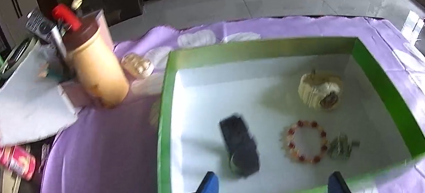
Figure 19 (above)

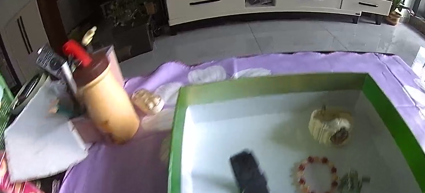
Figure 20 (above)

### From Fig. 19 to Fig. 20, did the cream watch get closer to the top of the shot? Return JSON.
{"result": "no"}

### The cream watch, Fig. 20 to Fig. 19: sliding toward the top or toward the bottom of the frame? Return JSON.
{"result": "toward the top"}

